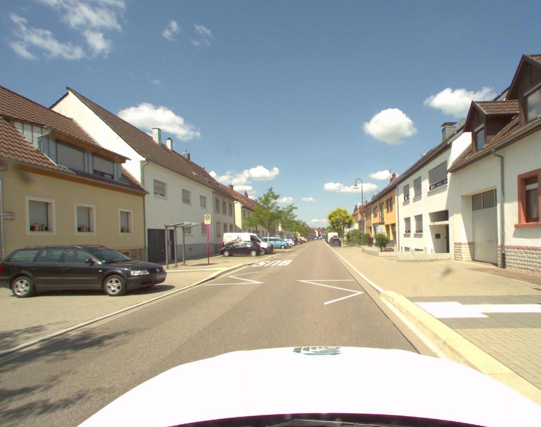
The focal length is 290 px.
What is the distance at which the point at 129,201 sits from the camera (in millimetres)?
20173

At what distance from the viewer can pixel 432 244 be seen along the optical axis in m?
18.4

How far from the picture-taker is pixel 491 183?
11.3 meters

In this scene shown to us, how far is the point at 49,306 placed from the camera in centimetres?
804

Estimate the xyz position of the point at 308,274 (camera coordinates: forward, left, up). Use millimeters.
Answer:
(12032, -1676, -2587)

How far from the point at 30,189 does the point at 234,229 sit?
97.1 feet

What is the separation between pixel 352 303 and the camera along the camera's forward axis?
257 inches

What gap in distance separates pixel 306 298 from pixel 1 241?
12.2m

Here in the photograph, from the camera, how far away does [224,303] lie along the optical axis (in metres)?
7.21

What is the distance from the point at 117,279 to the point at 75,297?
1.43 metres

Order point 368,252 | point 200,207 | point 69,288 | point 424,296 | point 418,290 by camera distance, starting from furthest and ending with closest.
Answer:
point 200,207 → point 368,252 → point 69,288 → point 418,290 → point 424,296

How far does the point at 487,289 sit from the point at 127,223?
19939 mm

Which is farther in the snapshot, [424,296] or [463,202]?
[463,202]

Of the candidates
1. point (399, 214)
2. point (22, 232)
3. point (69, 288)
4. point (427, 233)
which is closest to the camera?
point (69, 288)

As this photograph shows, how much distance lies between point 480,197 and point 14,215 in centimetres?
2050

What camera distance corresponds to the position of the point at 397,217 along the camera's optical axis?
2782 cm

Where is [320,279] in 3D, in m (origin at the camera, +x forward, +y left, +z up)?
(10.69, -1.96, -2.47)

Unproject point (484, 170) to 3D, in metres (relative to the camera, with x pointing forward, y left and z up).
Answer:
(11.93, -9.63, 1.93)

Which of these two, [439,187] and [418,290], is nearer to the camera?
[418,290]

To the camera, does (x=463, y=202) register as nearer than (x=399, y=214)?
Yes

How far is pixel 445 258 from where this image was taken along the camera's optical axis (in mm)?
14793

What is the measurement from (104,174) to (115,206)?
6.38ft

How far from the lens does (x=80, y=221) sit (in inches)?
659
